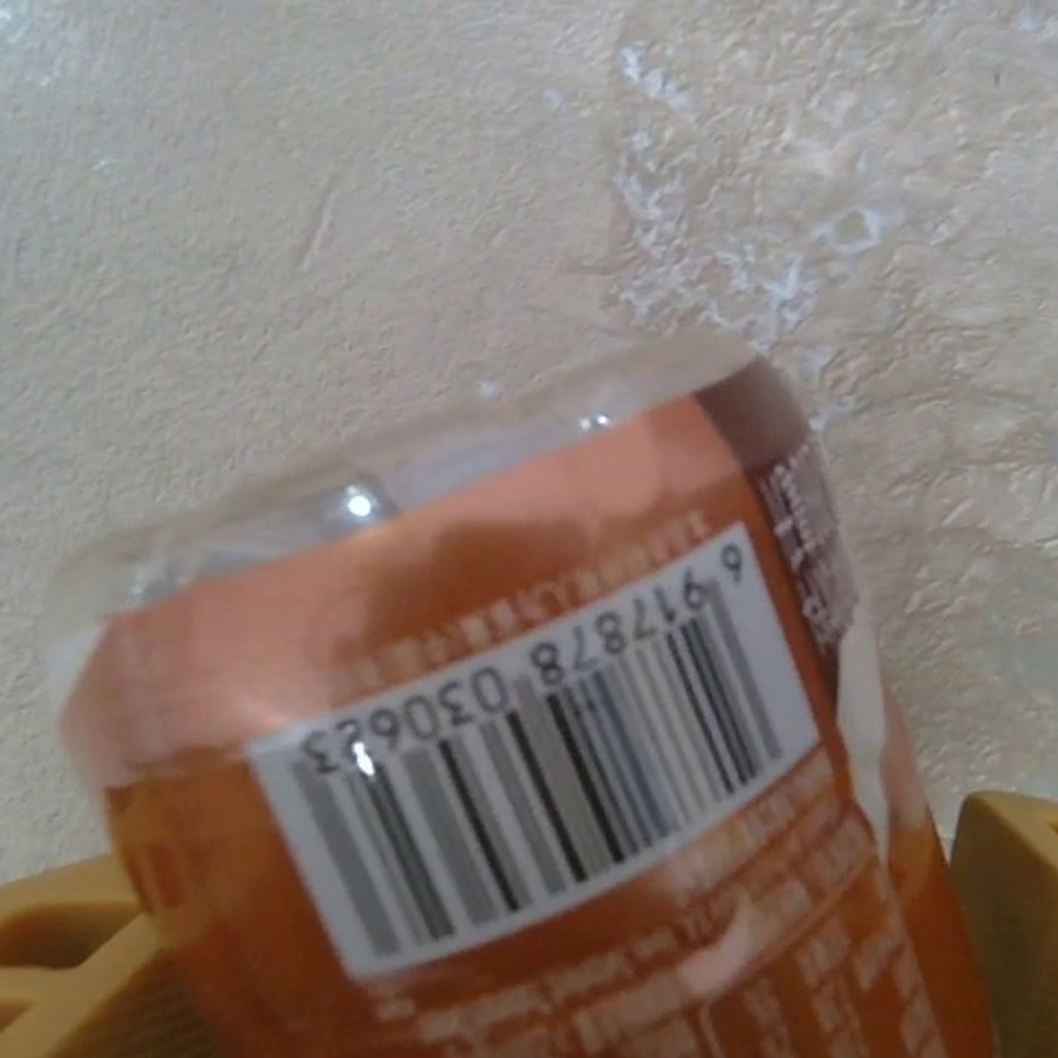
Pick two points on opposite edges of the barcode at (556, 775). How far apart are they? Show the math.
Actual size ≈ 1.7 cm
Edges: (498, 648), (607, 887)
Size in the image = √((607 − 498)² + (887 − 648)²) = 263 px
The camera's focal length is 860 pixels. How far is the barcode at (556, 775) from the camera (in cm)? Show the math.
Distance = focal length × actual size / size in the image = 860 × 1.7 / 263 = 5.6 cm
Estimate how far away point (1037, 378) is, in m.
0.115
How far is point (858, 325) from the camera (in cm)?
11.3
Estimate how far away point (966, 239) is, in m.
0.115
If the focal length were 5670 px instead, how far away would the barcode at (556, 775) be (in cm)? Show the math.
Distance = focal length × actual size / size in the image = 5670 × 1.7 / 263 = 36.7 cm
